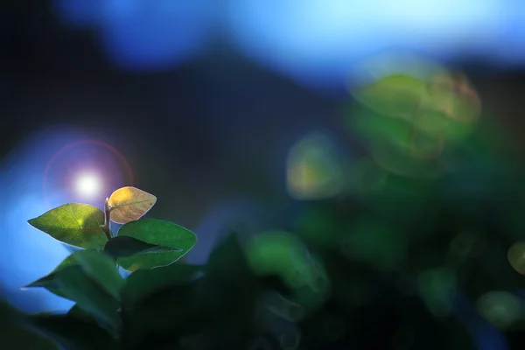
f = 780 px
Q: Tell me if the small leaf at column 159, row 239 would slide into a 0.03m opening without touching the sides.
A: yes
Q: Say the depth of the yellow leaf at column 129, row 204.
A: The depth is 35.3cm.
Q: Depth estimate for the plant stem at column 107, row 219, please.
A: It's 33.7cm away.
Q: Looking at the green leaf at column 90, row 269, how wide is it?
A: I'd say 1.9cm.
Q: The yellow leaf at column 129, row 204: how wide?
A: Around 1.5cm, I'd say.
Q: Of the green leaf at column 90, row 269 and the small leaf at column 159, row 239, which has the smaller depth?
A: The green leaf, I think.
